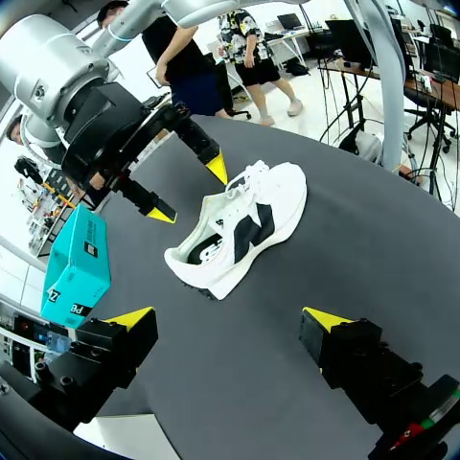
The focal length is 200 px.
Prompt: In this image, is the shoe at 257,213 narrower than 3.2 in? Yes or no?
Response: No.

Prompt: How far away does the shoe at 257,213 sit from the point where this was shot? Answer in a sentence.
Response: I'd estimate 12.3 in.

Prompt: What depth would a depth sensor at the camera report for the black insole? Tell me briefly.
Response: Approximately 13.3 in.

